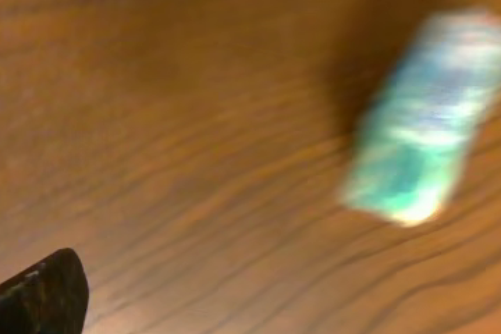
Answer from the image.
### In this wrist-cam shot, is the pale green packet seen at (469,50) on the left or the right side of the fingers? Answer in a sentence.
To center on the pale green packet seen at (469,50), the arm must translate right.

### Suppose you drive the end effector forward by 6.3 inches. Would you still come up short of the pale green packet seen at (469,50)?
no

